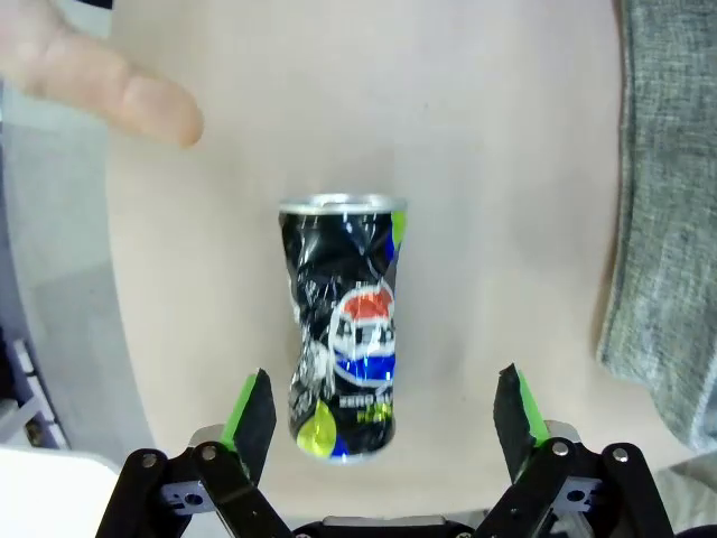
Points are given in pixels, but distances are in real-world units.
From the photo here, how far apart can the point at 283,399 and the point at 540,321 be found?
14.5 cm

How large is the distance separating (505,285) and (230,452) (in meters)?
0.152

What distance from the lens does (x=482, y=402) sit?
0.215m

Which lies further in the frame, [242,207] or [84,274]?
[84,274]

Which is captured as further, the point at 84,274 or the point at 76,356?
the point at 76,356

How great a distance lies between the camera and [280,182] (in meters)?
0.181

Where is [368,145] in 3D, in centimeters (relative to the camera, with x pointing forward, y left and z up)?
(17.7, -0.2, 5.9)

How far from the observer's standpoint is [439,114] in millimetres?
173

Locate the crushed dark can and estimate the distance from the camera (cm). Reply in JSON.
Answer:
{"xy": [342, 325], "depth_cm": 15.4}

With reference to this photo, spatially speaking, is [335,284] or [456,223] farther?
[456,223]

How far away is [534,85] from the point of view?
168 mm

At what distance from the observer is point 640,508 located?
0.214 feet

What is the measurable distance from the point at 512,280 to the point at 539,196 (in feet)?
0.145

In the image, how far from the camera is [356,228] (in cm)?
13.8

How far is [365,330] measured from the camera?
0.154m

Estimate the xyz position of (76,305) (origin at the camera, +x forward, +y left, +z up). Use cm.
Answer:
(115.2, 98.7, -10.3)

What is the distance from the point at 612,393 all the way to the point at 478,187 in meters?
0.160

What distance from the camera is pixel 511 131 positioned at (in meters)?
0.175
